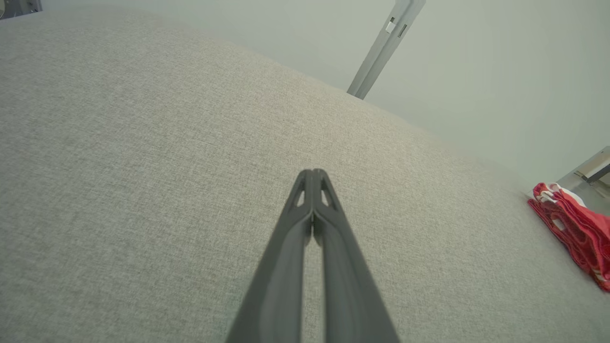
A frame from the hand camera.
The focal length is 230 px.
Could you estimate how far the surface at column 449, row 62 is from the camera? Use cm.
65.1 cm
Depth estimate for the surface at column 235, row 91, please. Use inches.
10.5 in
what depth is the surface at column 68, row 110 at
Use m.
0.166 m
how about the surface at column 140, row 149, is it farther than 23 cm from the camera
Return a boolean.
false
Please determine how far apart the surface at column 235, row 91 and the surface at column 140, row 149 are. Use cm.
13.0 cm
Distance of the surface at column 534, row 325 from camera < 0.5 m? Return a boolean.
true
